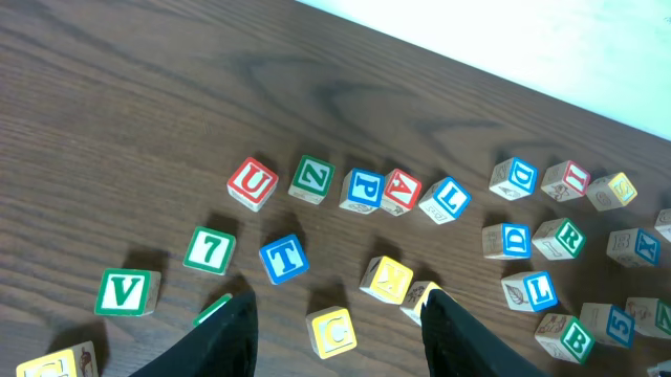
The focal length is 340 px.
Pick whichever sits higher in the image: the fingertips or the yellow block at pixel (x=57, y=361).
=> the fingertips
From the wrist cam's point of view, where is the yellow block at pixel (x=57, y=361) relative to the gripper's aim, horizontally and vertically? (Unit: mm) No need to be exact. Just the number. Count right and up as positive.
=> -175, -118
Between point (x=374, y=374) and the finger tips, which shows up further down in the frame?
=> point (x=374, y=374)
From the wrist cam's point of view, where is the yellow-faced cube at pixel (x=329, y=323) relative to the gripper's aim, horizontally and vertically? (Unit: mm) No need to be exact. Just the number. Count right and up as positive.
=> -6, -133
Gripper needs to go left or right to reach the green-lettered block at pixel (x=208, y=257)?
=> left
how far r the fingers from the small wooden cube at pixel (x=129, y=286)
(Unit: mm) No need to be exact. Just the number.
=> 200
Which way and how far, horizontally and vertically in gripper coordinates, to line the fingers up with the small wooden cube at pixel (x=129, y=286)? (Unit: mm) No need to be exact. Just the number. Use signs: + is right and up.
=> -143, -90
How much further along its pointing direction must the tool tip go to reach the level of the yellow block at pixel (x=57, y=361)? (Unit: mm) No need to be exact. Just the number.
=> 71
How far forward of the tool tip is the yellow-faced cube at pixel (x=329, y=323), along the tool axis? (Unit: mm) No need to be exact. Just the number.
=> 116
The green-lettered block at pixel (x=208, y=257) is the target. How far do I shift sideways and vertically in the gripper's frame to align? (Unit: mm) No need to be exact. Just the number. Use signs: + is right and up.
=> -95, -82
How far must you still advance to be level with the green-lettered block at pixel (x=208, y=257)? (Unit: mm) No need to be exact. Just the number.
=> 130
